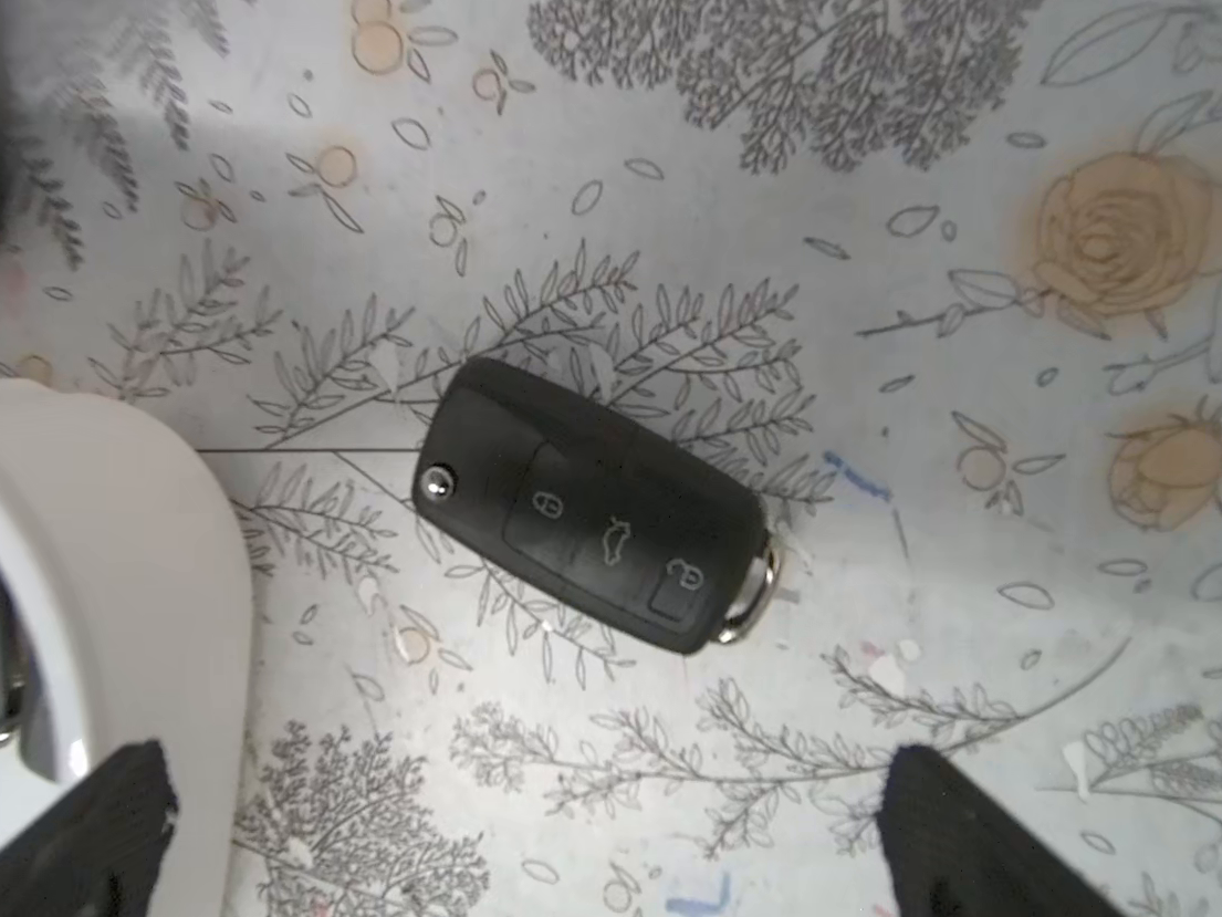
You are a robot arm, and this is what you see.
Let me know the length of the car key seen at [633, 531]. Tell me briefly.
Roughly 72mm.
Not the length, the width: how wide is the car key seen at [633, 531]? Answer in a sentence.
I'd say 33mm.
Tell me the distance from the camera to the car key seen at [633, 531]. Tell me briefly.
Around 134mm.
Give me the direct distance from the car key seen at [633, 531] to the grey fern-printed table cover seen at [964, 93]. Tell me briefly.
Somewhere around 94mm.
